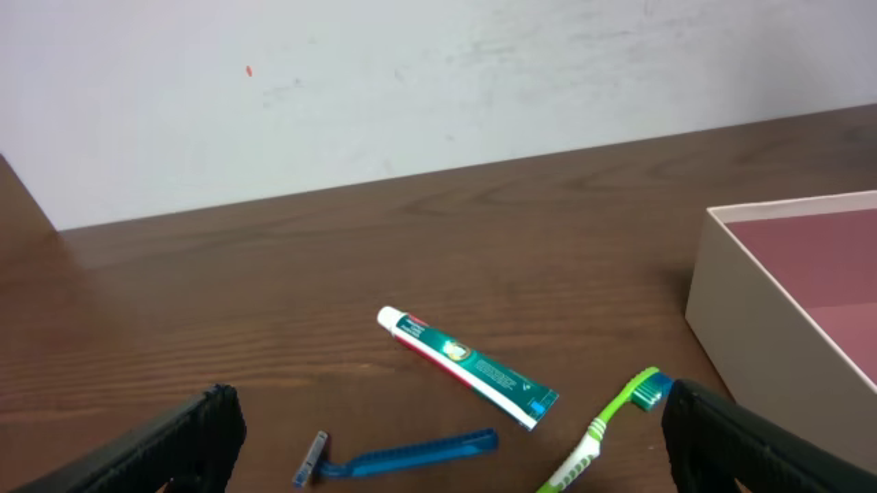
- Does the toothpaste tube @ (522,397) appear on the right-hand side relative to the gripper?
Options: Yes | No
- Yes
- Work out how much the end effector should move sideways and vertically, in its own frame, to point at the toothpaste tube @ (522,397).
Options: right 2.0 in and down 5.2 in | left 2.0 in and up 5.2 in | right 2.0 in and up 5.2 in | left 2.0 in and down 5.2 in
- right 2.0 in and down 5.2 in
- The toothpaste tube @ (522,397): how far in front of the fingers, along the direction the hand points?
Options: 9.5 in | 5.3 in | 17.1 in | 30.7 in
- 5.3 in
